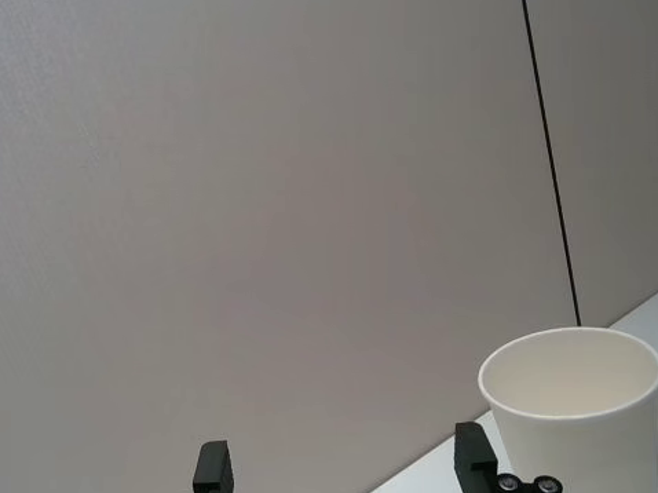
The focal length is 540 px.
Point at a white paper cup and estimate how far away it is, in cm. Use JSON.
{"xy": [571, 394], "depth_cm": 31.8}
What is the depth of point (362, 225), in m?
0.369
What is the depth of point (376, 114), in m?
0.364
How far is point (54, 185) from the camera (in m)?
0.277
